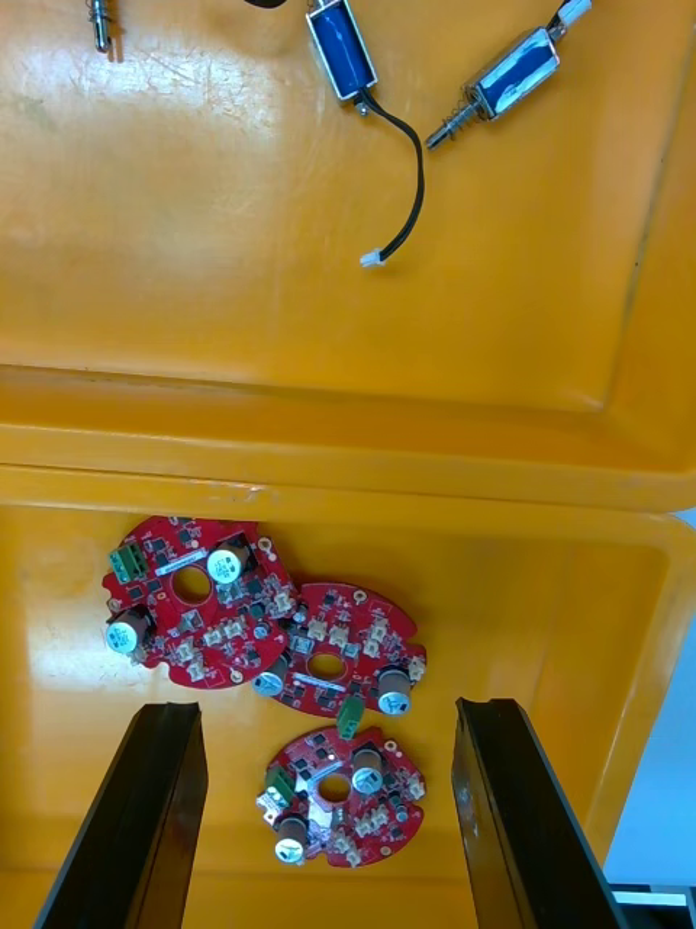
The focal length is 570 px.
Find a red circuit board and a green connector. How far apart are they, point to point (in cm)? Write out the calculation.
Red circuit board: at (348, 624), depth: about 27.6 cm
Green connector: at (351, 711), depth: about 29.5 cm
Gap in the image plane: about 5.1 cm
Depth gap = 29.5 - 27.6 = 1.9 cm
Straight-line distance = sqrt(gap in the image plane^2 + depth gap^2) = sqrt(5.1^2 + 1.9^2) = 5.4 cm
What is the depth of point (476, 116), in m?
0.22
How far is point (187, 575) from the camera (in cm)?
27.5
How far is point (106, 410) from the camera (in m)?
0.21
